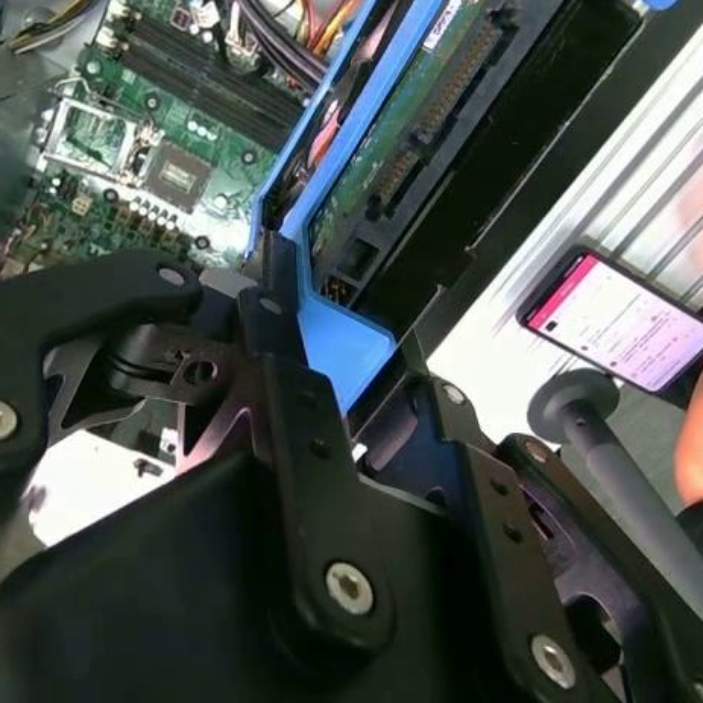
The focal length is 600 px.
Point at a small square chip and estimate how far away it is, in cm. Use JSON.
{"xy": [178, 178], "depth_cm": 43.2}
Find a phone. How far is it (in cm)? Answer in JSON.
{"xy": [592, 308], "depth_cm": 48.8}
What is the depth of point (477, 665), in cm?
7.0
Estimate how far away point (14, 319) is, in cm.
8.1
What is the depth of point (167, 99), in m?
0.41
